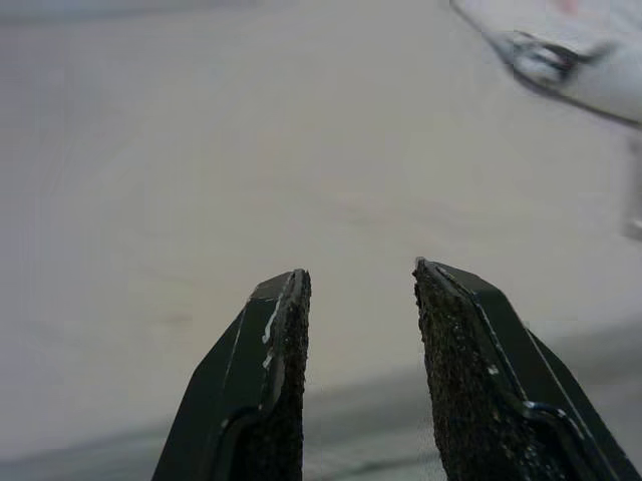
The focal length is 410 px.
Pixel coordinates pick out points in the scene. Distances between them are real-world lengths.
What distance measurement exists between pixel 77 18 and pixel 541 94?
36.85 inches

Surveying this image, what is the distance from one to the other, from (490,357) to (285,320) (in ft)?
0.12

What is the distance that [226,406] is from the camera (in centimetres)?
6.1

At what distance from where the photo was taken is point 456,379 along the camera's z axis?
76 millimetres

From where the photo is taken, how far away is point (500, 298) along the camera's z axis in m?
0.07

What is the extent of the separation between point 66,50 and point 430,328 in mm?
998

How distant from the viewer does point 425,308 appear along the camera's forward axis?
100 millimetres

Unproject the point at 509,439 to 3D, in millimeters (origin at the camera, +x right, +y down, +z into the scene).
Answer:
(27, 29, 60)

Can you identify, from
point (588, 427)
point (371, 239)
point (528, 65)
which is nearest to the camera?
point (588, 427)

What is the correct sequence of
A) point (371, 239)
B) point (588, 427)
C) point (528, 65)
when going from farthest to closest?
1. point (528, 65)
2. point (371, 239)
3. point (588, 427)

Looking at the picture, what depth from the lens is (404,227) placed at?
486 mm

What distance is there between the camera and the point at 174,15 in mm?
883

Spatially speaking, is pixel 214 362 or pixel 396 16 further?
pixel 396 16

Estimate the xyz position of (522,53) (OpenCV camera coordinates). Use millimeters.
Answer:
(326, -306, 662)

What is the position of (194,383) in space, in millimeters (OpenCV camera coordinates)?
(-21, 23, 66)

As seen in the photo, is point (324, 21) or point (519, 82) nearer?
point (519, 82)

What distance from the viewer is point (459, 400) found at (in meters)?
0.07

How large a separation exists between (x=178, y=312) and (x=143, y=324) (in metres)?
0.03

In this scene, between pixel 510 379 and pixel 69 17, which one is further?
pixel 69 17

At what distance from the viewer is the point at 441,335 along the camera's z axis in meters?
0.09

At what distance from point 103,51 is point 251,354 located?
0.96 metres

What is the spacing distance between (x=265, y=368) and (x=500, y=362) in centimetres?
3.7

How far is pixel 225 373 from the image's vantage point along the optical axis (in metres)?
0.07
